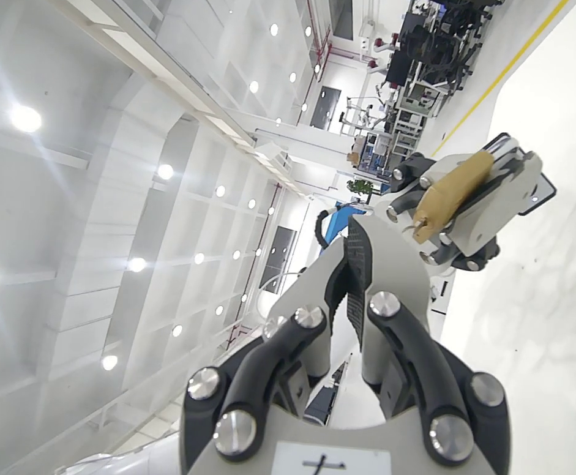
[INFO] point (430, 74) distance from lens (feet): 14.2
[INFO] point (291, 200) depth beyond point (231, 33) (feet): 8.5
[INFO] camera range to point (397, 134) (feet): 19.7
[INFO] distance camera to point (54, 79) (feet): 9.8
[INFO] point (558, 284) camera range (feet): 0.8
